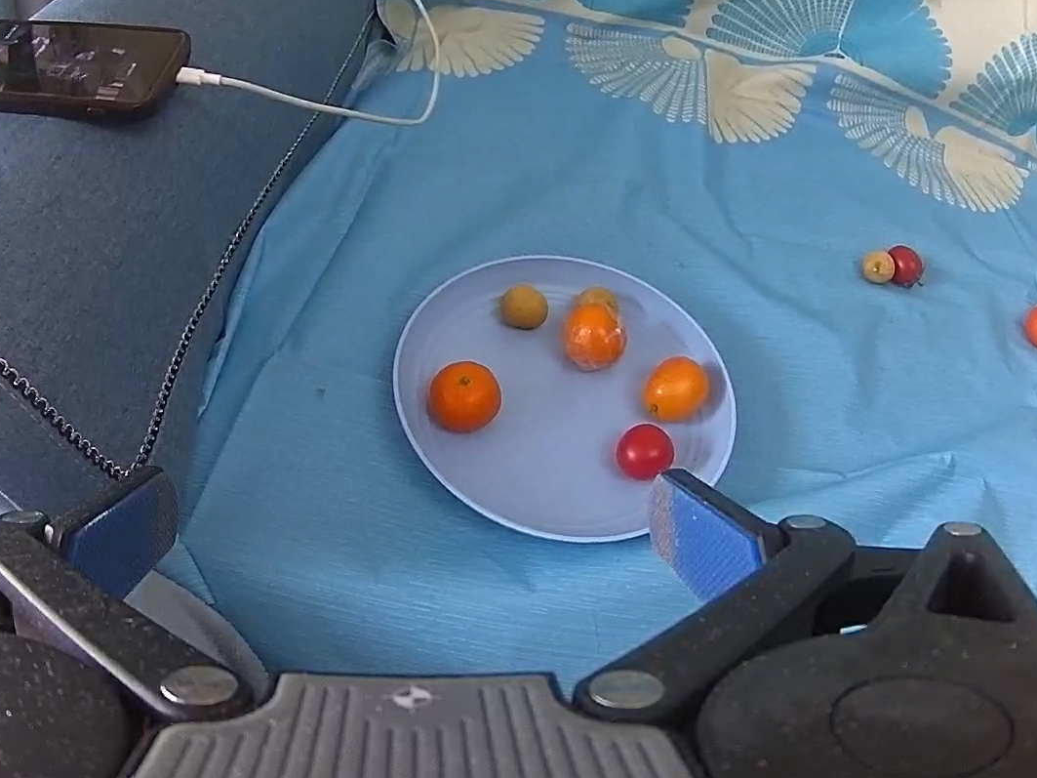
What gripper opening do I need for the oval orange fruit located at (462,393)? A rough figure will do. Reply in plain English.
The oval orange fruit located at (462,393): about 4 centimeters.
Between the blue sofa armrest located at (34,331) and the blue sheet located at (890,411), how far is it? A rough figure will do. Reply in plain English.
About 49 centimeters, straight-line.
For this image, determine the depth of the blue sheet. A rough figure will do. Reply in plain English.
I'd say 40 centimeters.
